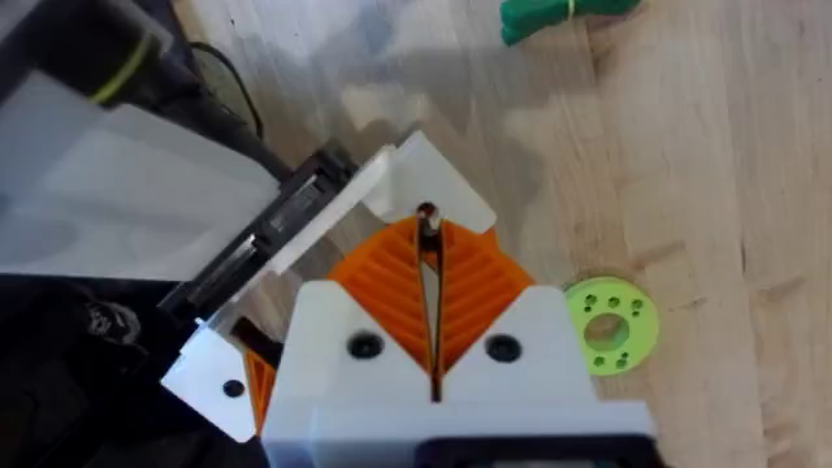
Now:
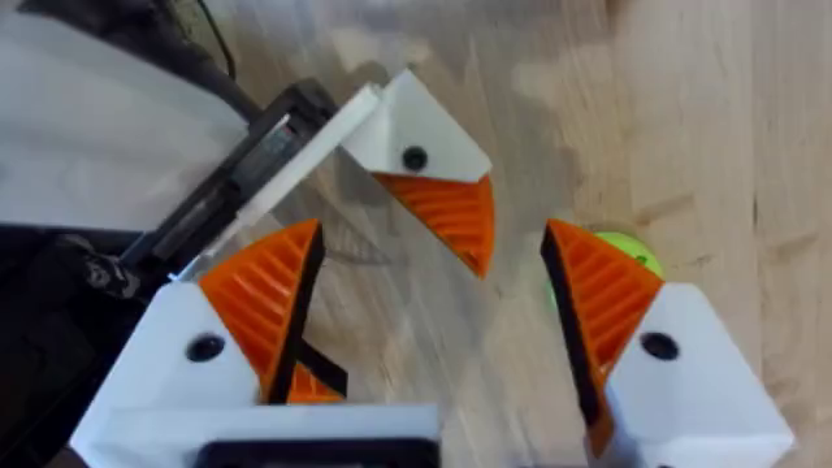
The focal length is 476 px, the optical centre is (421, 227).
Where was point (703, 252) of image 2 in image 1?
[697, 296]
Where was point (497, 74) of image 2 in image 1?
[496, 130]
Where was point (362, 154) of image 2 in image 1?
[381, 209]
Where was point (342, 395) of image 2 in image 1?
hidden
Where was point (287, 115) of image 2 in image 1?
[314, 175]
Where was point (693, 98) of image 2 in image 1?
[678, 151]
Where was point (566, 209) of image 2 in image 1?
[564, 255]
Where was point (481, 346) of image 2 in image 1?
hidden
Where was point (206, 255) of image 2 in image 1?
[232, 301]
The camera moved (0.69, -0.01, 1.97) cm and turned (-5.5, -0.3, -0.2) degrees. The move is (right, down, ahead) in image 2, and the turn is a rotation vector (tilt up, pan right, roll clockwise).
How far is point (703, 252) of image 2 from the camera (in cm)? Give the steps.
Same point in image 1: (697, 296)
Lens distortion: small
Without the rotation = (697, 296) rotated by (5.5, 0.3, 0.2) degrees = (698, 251)
Shift in x = 698 - 703 = -5 px, too small to triangulate
Depth by eye ≈ 40.0 cm
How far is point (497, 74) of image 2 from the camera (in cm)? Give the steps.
Same point in image 1: (496, 130)
Lens distortion: small
Without the rotation = (496, 130) rotated by (5.5, 0.3, 0.2) degrees = (501, 81)
Shift in y = 81 - 74 = 7 px, too small to triangulate
Depth by eye ≈ 35.0 cm
